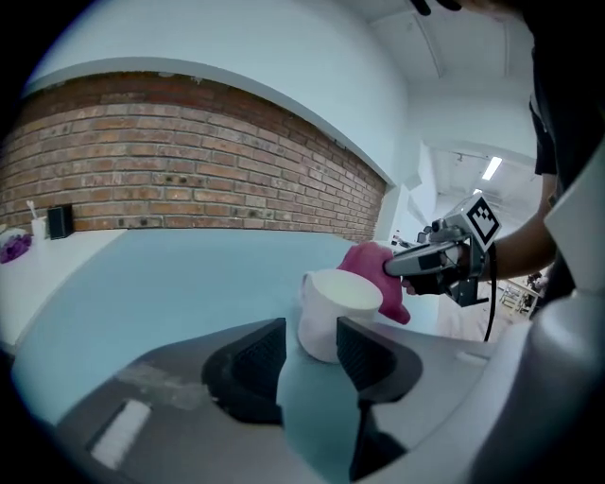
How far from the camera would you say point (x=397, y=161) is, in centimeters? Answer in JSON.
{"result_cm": 121.6}
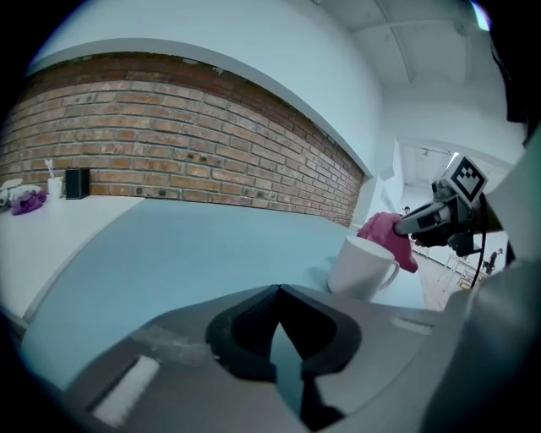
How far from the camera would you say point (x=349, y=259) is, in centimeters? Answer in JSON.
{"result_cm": 15.8}
